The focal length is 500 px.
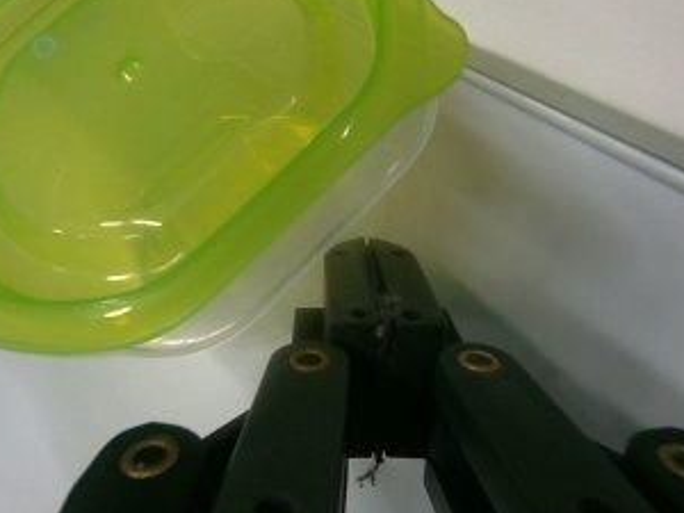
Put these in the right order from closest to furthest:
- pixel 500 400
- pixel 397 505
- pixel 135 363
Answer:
pixel 500 400 → pixel 397 505 → pixel 135 363

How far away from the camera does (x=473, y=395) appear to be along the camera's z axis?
2.57 inches

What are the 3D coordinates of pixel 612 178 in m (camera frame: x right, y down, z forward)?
(0.065, -0.019, 0.122)

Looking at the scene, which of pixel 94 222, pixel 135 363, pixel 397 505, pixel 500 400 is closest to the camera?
pixel 500 400

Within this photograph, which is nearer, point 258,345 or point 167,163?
point 258,345

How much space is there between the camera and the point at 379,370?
78mm

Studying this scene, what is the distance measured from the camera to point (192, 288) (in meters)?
0.114

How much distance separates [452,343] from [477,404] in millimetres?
16

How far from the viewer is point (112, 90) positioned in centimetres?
17.0

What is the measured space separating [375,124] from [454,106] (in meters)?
0.026

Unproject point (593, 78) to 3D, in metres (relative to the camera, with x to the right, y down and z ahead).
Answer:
(0.059, -0.042, 0.119)

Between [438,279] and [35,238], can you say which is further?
[35,238]

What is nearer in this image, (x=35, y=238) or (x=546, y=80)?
(x=546, y=80)

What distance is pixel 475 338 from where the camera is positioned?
0.114 metres

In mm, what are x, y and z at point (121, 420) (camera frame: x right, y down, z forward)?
(-56, 42, 124)

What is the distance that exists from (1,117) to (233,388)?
142 mm

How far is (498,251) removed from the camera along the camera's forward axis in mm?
121

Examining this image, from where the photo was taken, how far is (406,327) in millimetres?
76

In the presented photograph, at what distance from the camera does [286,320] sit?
0.106 m

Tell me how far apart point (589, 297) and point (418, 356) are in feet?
0.182

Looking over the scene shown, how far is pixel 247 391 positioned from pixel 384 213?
2.05 inches

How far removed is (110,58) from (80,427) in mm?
128

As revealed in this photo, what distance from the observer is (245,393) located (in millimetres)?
115
